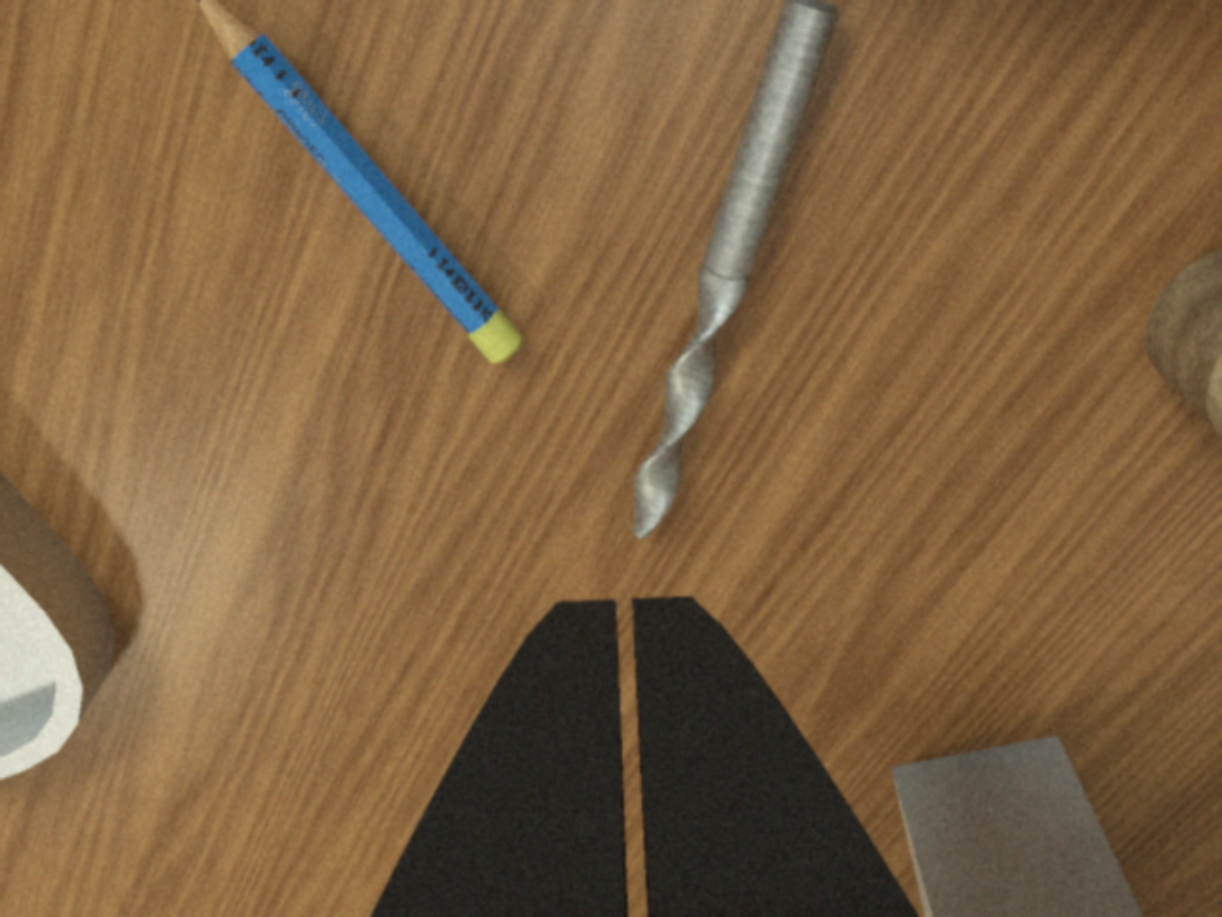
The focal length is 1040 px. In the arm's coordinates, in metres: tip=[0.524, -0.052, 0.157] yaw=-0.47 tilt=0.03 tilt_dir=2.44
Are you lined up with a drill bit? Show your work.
Drill bit: pixel (737, 235)
Where the gripper would land: (628, 300)
Offset right in the image ≈ 0.023 m
Offset up in the image ≈ 0.017 m
Image right, in the arm's axes = (cos(yaw), sin(yaw)) = (cos(-0.47), sin(-0.47)) = (0.892, -0.453)
Image up, in the arm's axes = (-sin(yaw), cos(yaw)) = (0.453, 0.892)
Move = offset right · image right + offset up · image up = 0.023 · (0.892, -0.453) + 0.017 · (0.453, 0.892) = (0.028, 0.005) m
New position = tip + move = (0.524, -0.052) + (0.028, 0.005) = (0.552, -0.047) m
Distance to move = √(0.028² + 0.005²) = 0.028 m
Lined up (within 0.02 m)? 0.028 ≥ 0.02, so no
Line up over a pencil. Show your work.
Pencil: pixel (361, 182)
Where the gripper would land: (628, 300)
Offset right in the image ≈ -0.051 m
Offset up in the image ≈ 0.030 m
Image right, in the arm's axes = (cos(yaw), sin(yaw)) = (cos(-0.47), sin(-0.47)) = (0.892, -0.453)
Image up, in the arm's axes = (-sin(yaw), cos(yaw)) = (0.453, 0.892)
Move = offset right · image right + offset up · image up = -0.051 · (0.892, -0.453) + 0.030 · (0.453, 0.892) = (-0.032, 0.050) m
New position = tip + move = (0.524, -0.052) + (-0.032, 0.050) = (0.492, -0.002) m
Distance to move = √((-0.032)² + 0.050²) = 0.059 m
Lined up before the move (within 0.02 m)? 0.059 ≥ 0.02, so no
